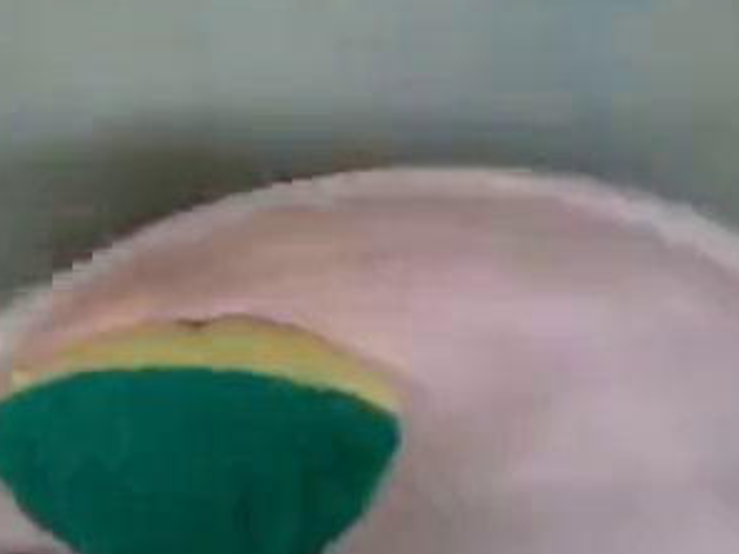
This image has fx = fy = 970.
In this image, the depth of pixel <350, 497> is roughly 13 centimeters.
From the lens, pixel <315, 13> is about 16 centimeters away.
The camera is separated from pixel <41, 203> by 16 centimeters.
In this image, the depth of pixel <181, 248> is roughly 14 centimeters.
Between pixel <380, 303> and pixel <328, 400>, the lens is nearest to pixel <328, 400>.
